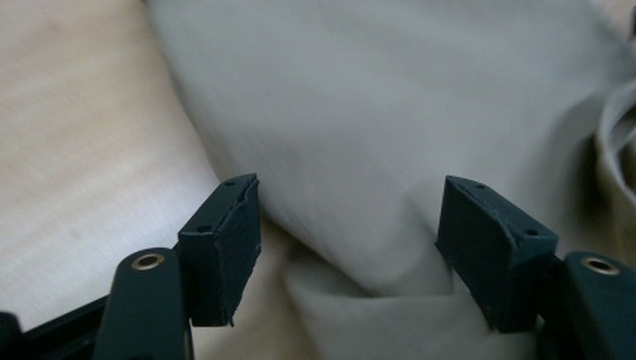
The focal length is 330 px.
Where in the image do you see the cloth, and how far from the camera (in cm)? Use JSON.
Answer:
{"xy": [360, 150], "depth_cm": 14.8}

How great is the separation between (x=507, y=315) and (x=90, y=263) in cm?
13.9

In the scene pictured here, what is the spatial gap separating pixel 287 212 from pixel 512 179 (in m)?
0.108

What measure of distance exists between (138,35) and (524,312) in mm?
206

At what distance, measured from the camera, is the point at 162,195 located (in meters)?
0.139

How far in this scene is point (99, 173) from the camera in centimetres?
14.0

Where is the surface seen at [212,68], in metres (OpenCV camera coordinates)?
(-0.053, -0.056, 0.163)

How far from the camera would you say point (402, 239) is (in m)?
0.123

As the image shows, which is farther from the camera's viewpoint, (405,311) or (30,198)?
(30,198)

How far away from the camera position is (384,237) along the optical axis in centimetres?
12.3

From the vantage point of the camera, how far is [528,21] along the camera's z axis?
205 mm

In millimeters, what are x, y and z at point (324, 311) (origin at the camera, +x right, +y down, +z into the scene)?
(2, 42, 104)

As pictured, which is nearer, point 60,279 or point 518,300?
point 518,300

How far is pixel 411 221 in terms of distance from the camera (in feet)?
0.424

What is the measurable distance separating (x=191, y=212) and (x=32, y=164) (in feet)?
0.233

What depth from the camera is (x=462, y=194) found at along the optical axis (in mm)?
88

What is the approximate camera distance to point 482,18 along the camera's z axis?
0.200 m

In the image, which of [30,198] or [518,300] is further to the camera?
[30,198]
